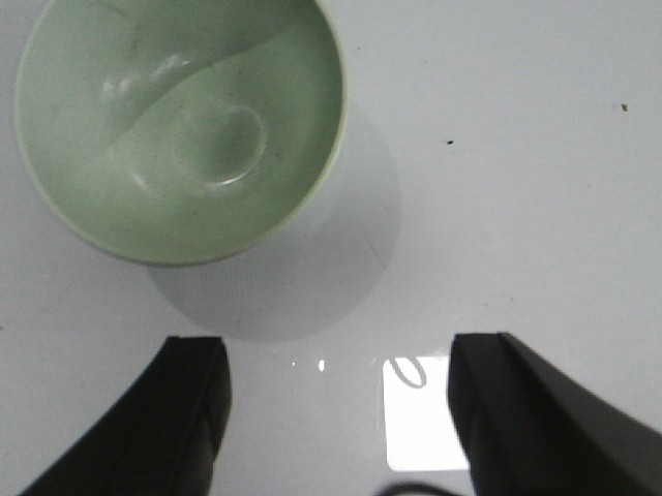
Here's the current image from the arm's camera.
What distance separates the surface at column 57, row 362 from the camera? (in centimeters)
About 26.0 cm.

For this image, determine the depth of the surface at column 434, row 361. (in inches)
About 10.0 in.

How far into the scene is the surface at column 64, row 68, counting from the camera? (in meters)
About 0.230 m.

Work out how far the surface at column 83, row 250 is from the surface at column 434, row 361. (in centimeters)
About 18.8 cm.

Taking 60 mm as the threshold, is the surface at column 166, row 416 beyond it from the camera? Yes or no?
Yes.

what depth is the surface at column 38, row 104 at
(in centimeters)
About 21.9 cm.

